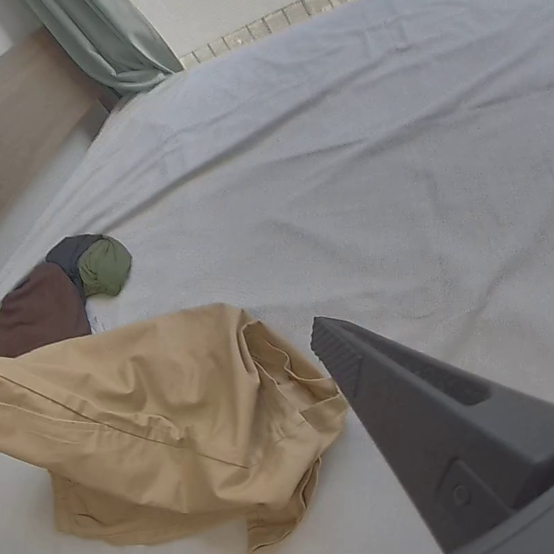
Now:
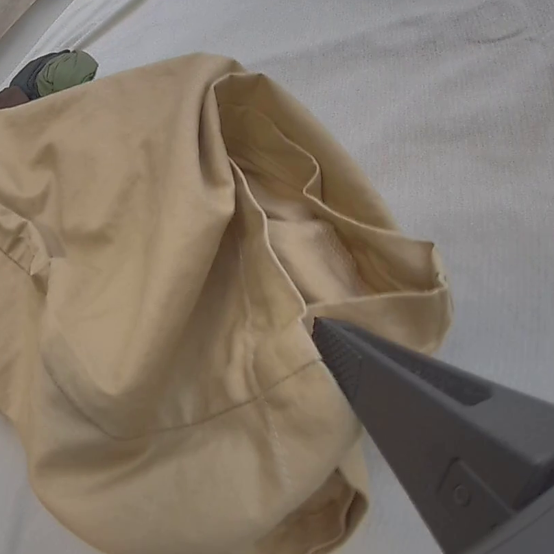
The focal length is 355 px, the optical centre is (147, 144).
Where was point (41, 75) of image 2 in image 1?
[83, 261]
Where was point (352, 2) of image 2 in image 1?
[334, 264]
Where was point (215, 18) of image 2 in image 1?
[234, 247]
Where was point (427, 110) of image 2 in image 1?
hidden
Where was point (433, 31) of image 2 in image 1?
[382, 305]
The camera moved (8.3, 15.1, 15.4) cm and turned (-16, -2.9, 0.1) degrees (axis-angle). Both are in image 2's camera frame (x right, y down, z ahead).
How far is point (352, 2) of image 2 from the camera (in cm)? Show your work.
In image 1: (334, 264)
Lens distortion: too large to triangulate
Estimated depth ~ 25.4 cm
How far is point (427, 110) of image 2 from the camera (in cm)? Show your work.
In image 1: hidden, so can't triangulate
Estimated depth ~ 16.3 cm
